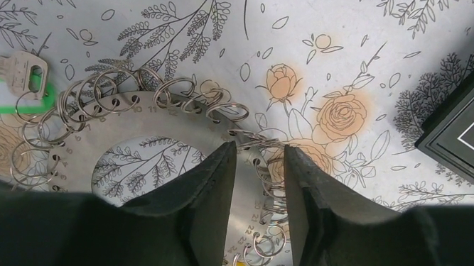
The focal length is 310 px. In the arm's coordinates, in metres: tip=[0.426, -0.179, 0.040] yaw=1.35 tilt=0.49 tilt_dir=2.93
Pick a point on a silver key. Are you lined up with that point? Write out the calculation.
Silver key: pixel (12, 68)
Going straight down, the gripper lands at: (258, 130)
Offset right in the picture ≈ -0.128 m
Offset up in the picture ≈ 0.037 m
Picture right, in the arm's axes = (cos(yaw), sin(yaw)) = (cos(1.35), sin(1.35)) = (0.219, 0.976)
Picture up, in the arm's axes = (-sin(yaw), cos(yaw)) = (-0.976, 0.219)
Move = offset right · picture right + offset up · picture up = -0.128 · (0.219, 0.976) + 0.037 · (-0.976, 0.219) = (-0.064, -0.117) m
Goal = tip + move = (0.426, -0.179) + (-0.064, -0.117) = (0.362, -0.296) m
Distance to move = √((-0.064)² + (-0.117)²) = 0.133 m
Lined up (within 0.02 m)? 0.133 ≥ 0.02, so no
